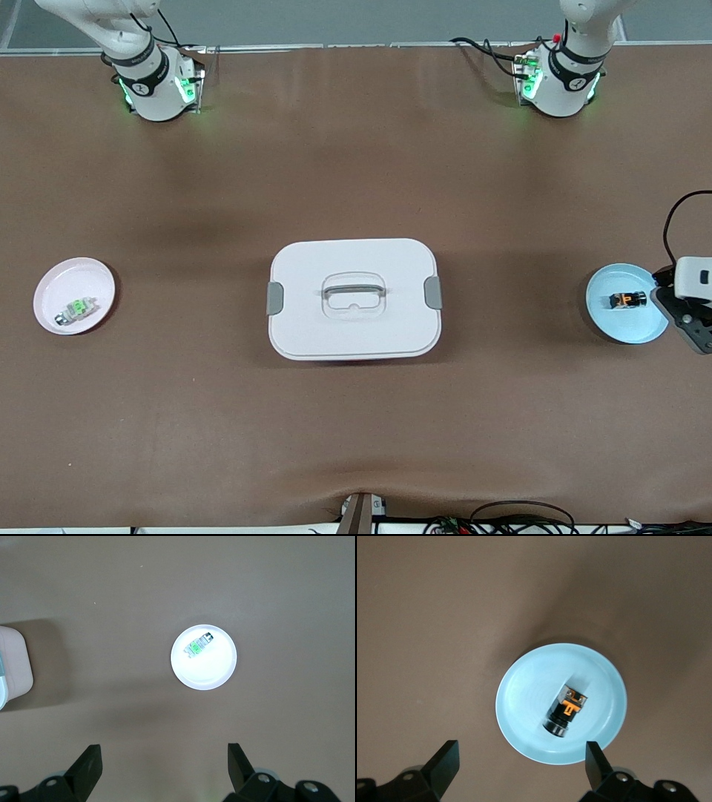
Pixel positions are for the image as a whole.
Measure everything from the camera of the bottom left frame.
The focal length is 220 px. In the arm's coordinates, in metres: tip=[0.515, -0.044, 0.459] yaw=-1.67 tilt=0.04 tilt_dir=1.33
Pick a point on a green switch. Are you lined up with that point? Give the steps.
Green switch: pixel (197, 645)
Where the gripper would land: (180, 672)
Error right in the picture ≈ 0.048 m
Error up in the picture ≈ 0.078 m
Picture right, in the arm's axes = (cos(yaw), sin(yaw)) = (cos(-1.67), sin(-1.67)) = (-0.099, -0.995)
Picture up, in the arm's axes = (-sin(yaw), cos(yaw)) = (0.995, -0.099)
Move = error right × picture right + error up × picture up = 0.048 × (-0.099, -0.995) + 0.078 × (0.995, -0.099) = (0.073, -0.055) m
Target = tip + move = (0.515, -0.044) + (0.073, -0.055) = (0.588, -0.099) m
Length of the move = √(0.073² + (-0.055)²) = 0.091 m
Lined up (within 0.02 m)? 0.091 ≥ 0.02, so no
